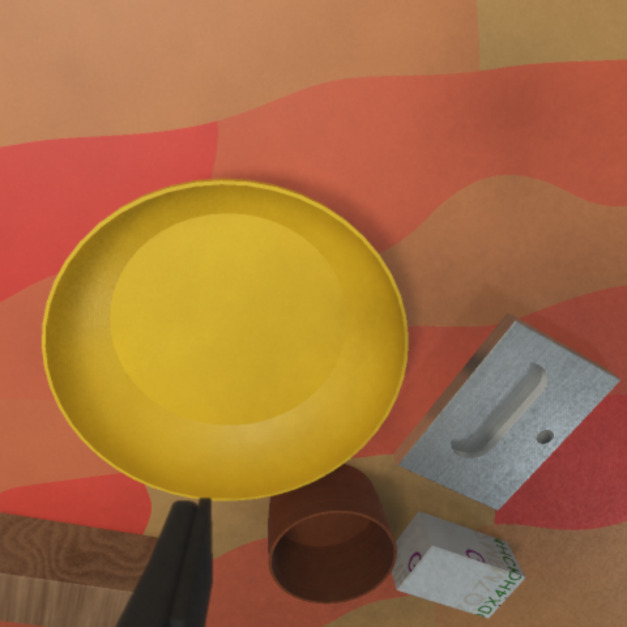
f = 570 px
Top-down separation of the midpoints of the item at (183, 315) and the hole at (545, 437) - 15 cm
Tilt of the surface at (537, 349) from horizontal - 0°
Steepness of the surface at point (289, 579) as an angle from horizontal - 89°
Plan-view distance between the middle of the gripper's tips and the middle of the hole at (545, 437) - 13 cm
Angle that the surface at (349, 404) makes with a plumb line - 39°
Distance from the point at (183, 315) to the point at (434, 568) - 17 cm
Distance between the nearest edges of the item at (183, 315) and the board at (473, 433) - 4 cm
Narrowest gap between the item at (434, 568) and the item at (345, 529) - 2 cm
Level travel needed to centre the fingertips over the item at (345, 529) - 13 cm
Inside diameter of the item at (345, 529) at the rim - 5 cm
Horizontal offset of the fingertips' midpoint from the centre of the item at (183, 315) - 5 cm
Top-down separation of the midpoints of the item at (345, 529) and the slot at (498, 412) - 9 cm
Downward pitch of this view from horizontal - 64°
